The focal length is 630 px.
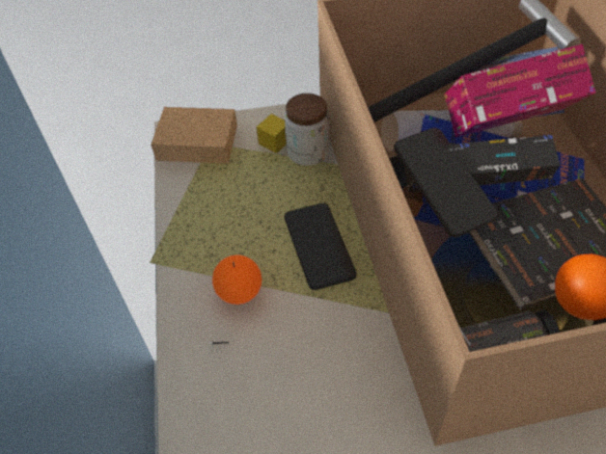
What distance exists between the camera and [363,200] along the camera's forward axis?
878 millimetres

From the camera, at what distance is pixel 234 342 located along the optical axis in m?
0.830

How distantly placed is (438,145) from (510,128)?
274 millimetres

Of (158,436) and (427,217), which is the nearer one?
(158,436)

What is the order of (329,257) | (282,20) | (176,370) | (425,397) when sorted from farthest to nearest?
(282,20), (329,257), (176,370), (425,397)

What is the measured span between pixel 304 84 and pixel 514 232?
72.08 inches

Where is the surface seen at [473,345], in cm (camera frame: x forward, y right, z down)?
(72.3, 19.5, 13.6)

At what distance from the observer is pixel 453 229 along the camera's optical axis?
0.748m

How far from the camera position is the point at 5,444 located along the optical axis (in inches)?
31.00

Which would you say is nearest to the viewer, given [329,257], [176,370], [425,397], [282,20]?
[425,397]

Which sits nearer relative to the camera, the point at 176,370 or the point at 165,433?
the point at 165,433

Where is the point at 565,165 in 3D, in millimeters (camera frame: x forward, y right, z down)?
(920, 384, -90)

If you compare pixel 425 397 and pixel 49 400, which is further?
pixel 49 400

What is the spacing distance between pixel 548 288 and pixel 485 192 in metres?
0.169

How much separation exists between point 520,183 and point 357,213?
0.772ft

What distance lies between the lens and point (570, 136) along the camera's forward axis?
1040 mm

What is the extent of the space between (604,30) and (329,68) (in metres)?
0.400

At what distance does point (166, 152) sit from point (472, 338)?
57.3 cm

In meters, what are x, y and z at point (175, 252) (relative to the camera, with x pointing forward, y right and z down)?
(0.927, -0.188, 0.037)

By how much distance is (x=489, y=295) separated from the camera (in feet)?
2.794

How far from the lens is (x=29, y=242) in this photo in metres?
0.969

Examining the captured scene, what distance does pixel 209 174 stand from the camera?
1.022 m

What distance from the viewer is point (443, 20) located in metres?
1.001
